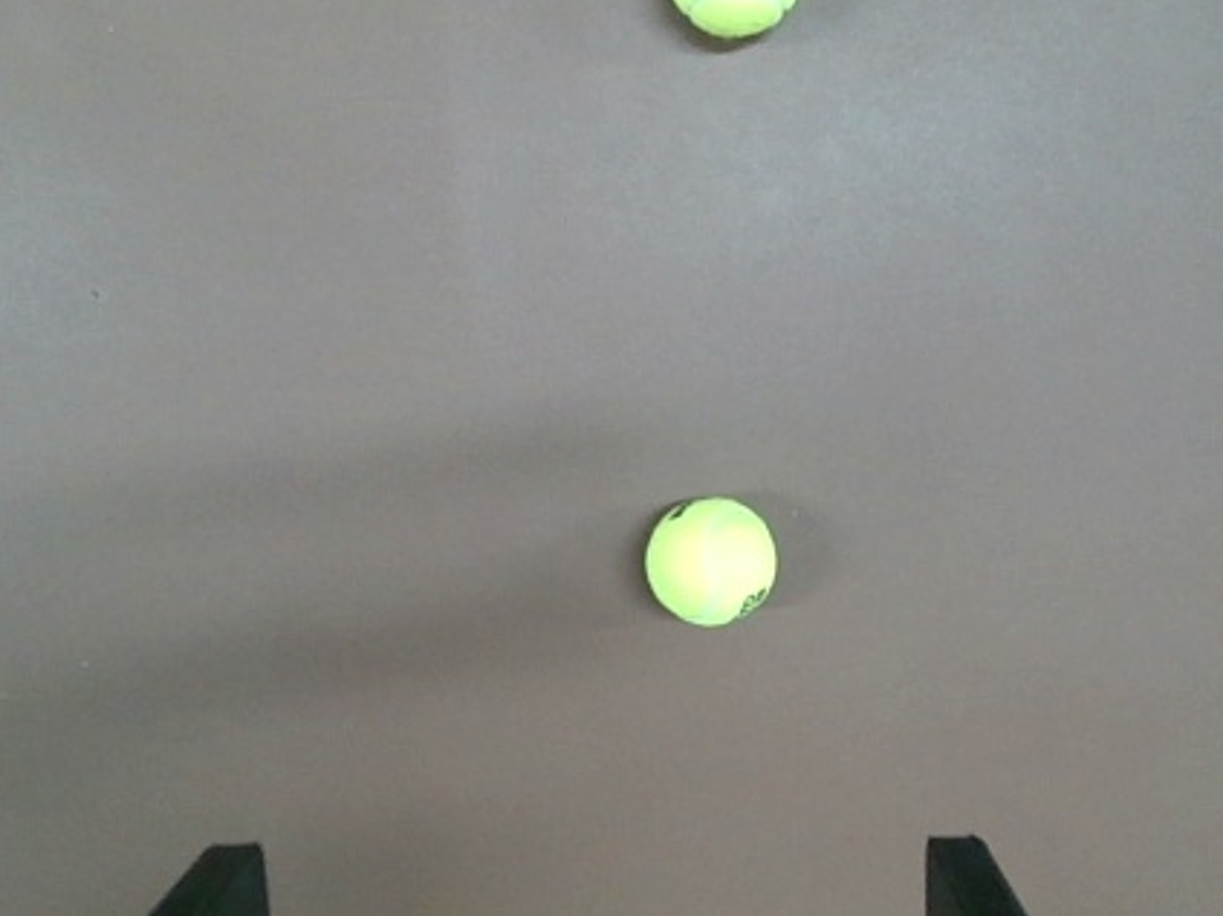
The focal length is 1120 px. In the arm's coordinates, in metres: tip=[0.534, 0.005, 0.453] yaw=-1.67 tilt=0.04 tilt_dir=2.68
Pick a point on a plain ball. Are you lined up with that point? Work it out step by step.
Plain ball: pixel (712, 559)
Where the gripper would land: (654, 437)
Error right in the picture ≈ 0.029 m
Error up in the picture ≈ -0.058 m
Picture right, in the arm's axes = (cos(yaw), sin(yaw)) = (cos(-1.67), sin(-1.67)) = (-0.099, -0.995)
Picture up, in the arm's axes = (-sin(yaw), cos(yaw)) = (0.995, -0.099)
Move = error right · picture right + error up · picture up = 0.029 · (-0.099, -0.995) + (-0.058) · (0.995, -0.099) = (-0.061, -0.023) m
New position = tip + move = (0.534, 0.005) + (-0.061, -0.023) = (0.473, -0.018) m
Distance to move = √((-0.061)² + (-0.023)²) = 0.065 m
Lined up (within 0.02 m)? 0.065 ≥ 0.02, so no
